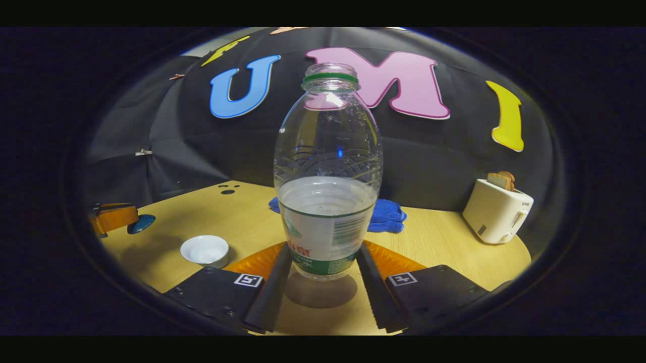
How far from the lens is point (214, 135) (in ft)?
1.907

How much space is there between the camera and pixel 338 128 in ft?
0.252

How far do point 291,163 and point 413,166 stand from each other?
1.775ft

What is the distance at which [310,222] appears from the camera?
9.6 centimetres

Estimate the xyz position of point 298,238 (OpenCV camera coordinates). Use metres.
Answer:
(-0.014, 0.032, 0.109)

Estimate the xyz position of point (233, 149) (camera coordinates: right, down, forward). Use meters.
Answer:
(-0.373, -0.236, 0.633)

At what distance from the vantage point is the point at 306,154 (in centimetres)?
8.2

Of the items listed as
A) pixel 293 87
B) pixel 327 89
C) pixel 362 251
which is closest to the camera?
pixel 327 89

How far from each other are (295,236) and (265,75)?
765mm

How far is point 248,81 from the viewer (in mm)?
500

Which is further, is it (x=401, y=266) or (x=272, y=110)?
(x=272, y=110)

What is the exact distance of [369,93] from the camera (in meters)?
0.447

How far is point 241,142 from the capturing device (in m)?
0.627

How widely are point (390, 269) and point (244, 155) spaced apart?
726 mm

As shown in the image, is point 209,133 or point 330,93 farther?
point 209,133

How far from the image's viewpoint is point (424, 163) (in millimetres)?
485

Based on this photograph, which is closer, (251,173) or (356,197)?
(356,197)

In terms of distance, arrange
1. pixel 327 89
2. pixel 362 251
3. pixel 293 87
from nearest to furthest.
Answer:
pixel 327 89 → pixel 362 251 → pixel 293 87

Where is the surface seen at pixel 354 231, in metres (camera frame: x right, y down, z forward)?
(0.023, 0.024, 0.103)

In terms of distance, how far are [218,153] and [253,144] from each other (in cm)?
17.2

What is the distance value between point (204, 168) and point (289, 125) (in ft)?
2.521

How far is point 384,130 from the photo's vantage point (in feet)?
1.572

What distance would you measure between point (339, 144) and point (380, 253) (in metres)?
0.098
